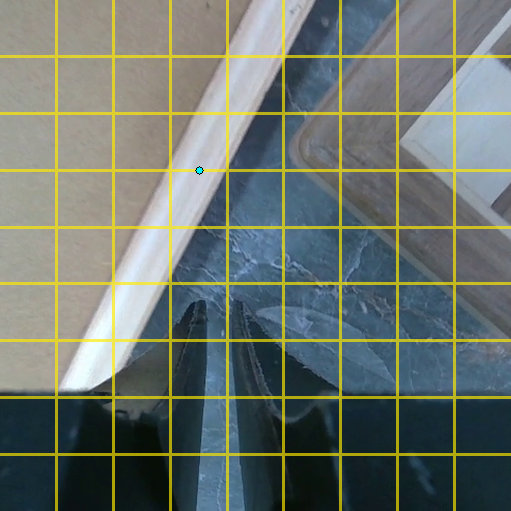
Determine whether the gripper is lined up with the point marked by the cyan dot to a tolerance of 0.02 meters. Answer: No
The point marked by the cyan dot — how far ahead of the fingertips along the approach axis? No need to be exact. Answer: 0.03 meters
